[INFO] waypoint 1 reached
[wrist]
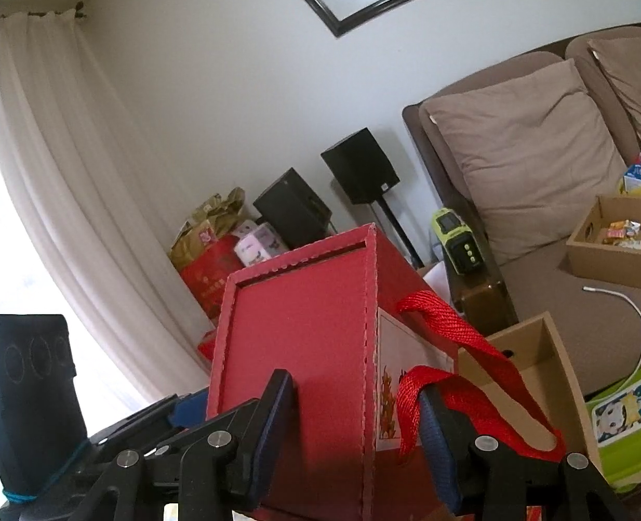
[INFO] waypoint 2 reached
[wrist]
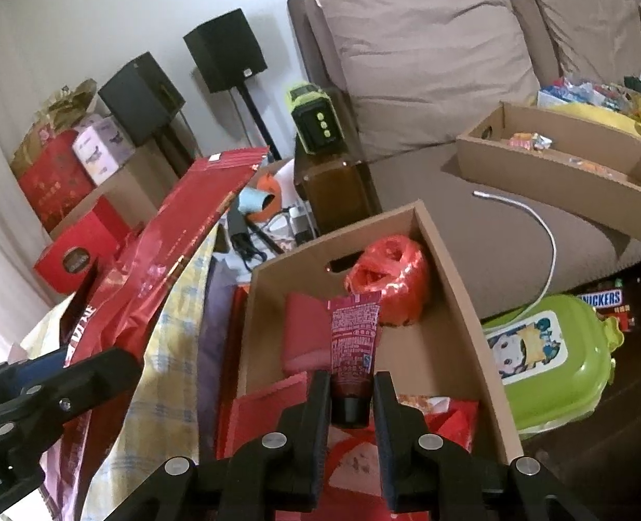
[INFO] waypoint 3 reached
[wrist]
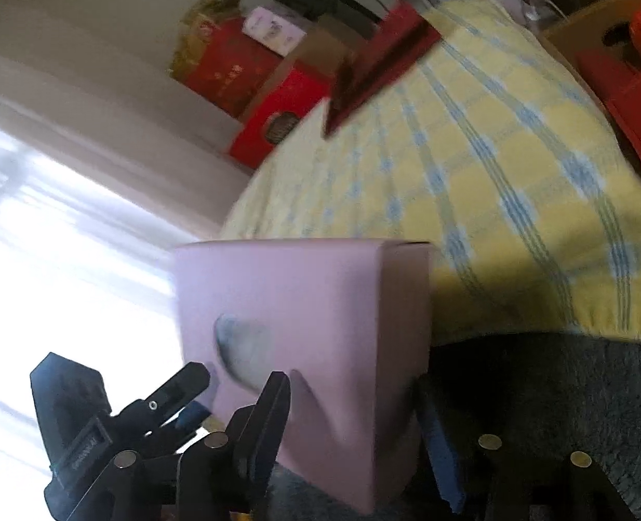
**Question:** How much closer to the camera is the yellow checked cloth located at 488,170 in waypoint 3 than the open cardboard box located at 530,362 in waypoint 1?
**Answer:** 34.4 cm

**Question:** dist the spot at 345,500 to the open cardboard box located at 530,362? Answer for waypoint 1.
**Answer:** 55.1 cm

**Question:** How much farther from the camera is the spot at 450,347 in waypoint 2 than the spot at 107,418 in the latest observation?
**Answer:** 20.3 cm

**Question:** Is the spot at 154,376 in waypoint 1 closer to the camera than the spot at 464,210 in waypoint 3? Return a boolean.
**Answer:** false

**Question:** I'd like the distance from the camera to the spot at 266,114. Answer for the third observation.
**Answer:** 74.4 cm

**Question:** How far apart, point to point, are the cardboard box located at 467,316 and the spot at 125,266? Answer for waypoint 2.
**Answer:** 25.0 cm

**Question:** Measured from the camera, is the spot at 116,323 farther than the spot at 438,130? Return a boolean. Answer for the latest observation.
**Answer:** true

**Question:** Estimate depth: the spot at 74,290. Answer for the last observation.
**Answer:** 56.9 cm

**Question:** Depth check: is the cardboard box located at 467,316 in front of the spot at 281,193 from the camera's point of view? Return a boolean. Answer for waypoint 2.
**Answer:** true

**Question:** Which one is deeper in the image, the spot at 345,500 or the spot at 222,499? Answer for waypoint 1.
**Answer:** the spot at 345,500

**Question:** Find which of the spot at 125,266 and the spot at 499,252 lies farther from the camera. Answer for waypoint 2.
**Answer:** the spot at 499,252

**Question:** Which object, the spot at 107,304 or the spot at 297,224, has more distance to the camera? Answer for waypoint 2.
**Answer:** the spot at 297,224

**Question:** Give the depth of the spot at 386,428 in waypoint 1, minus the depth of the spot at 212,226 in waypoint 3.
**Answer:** -60.8 cm

